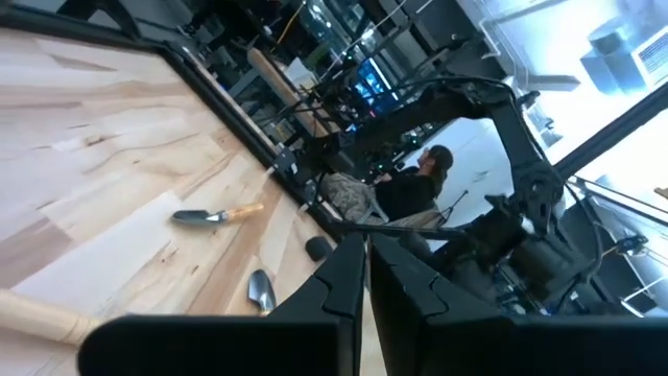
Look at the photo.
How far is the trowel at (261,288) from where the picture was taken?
40.4 centimetres.
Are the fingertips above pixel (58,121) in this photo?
Nope.
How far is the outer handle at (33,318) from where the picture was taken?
18.9 centimetres.
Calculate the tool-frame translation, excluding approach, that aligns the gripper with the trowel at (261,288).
10.1 centimetres to the left, then 19.2 centimetres down.
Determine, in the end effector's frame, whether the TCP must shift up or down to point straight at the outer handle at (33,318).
Down.
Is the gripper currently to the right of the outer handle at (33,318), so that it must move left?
Yep.
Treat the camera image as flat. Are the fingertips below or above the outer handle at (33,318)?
Above.
